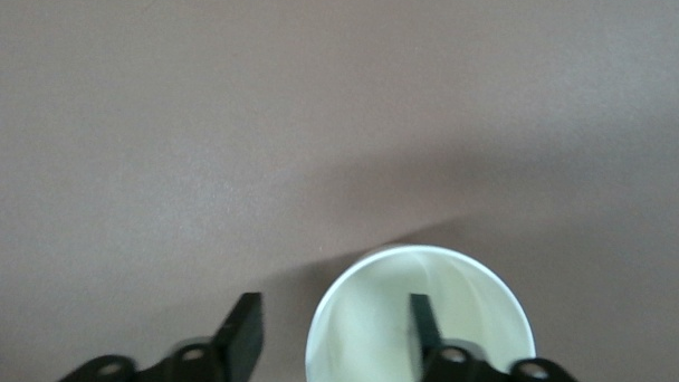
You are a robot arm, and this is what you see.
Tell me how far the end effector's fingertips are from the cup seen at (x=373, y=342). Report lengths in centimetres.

5 centimetres

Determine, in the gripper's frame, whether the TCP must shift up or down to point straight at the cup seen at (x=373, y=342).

down

